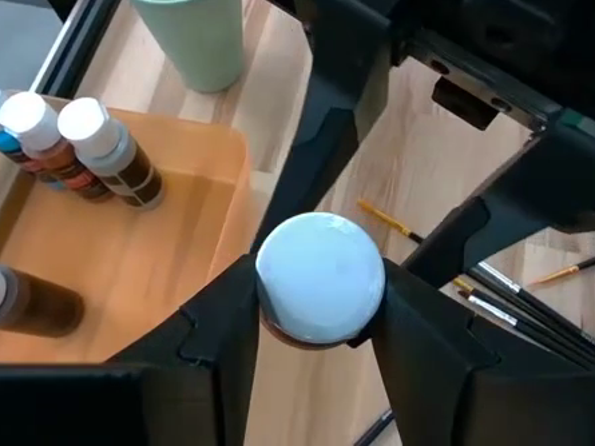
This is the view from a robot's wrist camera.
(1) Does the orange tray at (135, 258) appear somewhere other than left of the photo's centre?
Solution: no
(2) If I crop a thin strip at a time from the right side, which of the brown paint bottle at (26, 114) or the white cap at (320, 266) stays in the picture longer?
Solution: the brown paint bottle
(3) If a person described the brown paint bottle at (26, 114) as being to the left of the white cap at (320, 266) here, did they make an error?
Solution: no
